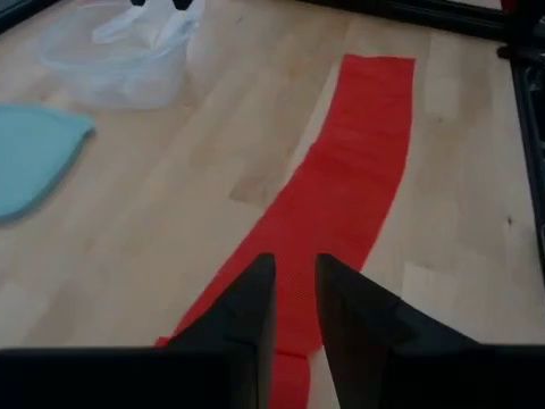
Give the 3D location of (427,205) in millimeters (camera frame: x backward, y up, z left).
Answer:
(-365, -1, -152)

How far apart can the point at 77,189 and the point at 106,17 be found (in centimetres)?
36.3

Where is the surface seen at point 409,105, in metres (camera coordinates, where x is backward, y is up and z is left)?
(-0.473, 0.126, -0.174)

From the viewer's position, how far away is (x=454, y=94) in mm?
496

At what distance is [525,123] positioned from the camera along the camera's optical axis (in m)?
0.465

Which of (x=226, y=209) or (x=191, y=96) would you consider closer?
(x=226, y=209)

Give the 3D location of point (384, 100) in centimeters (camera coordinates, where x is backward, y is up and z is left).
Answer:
(-47.4, 13.3, -14.3)

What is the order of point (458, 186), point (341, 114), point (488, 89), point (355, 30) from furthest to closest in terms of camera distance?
point (355, 30), point (488, 89), point (341, 114), point (458, 186)

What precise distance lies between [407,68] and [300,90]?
171 mm

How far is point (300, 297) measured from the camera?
0.953 feet

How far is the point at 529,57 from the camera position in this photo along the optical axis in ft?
1.842

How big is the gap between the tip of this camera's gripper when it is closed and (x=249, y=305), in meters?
0.039

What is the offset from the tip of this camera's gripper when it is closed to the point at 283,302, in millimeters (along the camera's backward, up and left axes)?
(-177, -56, -1)

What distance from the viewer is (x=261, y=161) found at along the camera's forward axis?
387 millimetres

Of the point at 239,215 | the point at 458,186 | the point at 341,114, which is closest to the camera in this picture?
the point at 239,215

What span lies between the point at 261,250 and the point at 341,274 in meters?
0.229

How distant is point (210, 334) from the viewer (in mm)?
61

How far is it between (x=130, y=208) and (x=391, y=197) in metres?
0.252

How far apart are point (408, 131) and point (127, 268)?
0.342 metres

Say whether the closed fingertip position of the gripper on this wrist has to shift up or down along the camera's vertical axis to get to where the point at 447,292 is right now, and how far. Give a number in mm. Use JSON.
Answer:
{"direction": "down", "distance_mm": 52}

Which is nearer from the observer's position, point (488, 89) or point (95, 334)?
point (95, 334)

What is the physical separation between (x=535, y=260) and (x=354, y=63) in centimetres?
34.3

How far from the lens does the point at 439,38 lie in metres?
0.597

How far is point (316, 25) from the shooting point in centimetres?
59.8

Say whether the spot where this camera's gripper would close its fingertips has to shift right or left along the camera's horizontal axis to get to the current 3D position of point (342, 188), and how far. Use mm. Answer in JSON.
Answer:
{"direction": "right", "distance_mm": 63}

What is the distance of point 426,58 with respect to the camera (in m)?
0.554
